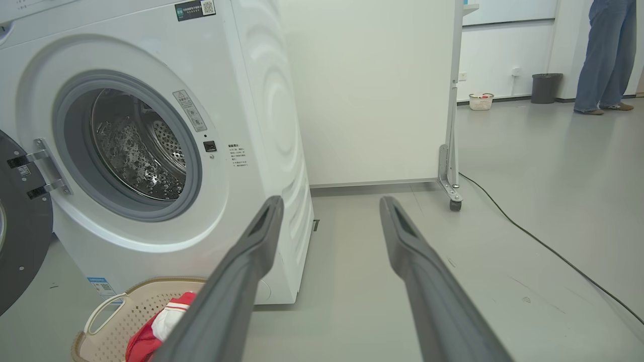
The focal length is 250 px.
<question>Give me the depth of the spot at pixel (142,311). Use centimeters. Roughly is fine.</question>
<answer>Roughly 68cm from the viewpoint.</answer>
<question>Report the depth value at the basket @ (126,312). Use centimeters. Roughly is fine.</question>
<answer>It's roughly 64cm from the lens.</answer>
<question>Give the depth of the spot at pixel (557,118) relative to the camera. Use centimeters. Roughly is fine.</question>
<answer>It's 212cm away.</answer>
